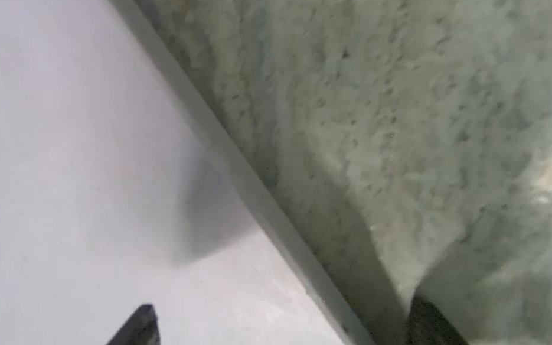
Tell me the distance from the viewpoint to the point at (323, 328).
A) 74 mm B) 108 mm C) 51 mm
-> B
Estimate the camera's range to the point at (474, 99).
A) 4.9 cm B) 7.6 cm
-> B
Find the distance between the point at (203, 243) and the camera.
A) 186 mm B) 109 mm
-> B
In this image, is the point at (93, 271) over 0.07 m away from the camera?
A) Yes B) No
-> A
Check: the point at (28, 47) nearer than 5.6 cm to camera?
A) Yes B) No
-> B
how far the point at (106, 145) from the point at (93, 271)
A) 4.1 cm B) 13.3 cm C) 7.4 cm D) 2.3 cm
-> A
